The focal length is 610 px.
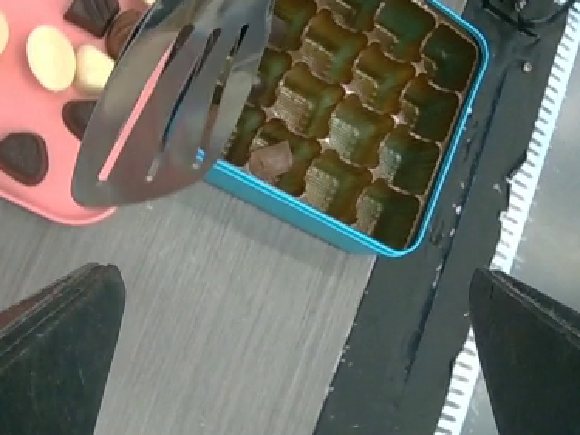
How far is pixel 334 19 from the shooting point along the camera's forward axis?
16.78 inches

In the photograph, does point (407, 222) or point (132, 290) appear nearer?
point (132, 290)

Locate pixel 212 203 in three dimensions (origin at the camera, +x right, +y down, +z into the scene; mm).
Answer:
(-54, -10, 425)

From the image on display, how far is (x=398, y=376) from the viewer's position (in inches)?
18.70

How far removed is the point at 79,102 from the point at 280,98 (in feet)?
0.434

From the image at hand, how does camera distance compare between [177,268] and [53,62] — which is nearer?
[53,62]

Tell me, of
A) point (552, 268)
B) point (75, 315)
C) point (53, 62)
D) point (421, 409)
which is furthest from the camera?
point (552, 268)

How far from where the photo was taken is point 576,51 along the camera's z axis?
557mm

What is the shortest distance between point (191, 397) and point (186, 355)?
0.029 meters

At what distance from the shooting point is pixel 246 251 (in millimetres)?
433

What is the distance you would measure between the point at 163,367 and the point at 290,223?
13.2cm

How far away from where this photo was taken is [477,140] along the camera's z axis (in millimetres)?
510

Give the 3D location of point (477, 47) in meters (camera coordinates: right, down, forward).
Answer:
(0.141, -0.128, 0.449)

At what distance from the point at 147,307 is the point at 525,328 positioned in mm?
326

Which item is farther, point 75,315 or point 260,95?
point 260,95

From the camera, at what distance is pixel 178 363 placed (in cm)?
41.3

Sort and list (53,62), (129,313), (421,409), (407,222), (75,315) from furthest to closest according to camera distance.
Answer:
(421,409), (407,222), (129,313), (53,62), (75,315)

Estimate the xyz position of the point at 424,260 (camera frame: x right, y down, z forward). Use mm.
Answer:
(109, 35, 488)

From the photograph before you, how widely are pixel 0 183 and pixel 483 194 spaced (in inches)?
14.42

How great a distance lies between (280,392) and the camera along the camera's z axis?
0.440 metres

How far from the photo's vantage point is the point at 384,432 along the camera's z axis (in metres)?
0.469

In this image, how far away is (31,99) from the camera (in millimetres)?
379

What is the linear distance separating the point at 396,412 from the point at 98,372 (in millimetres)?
379
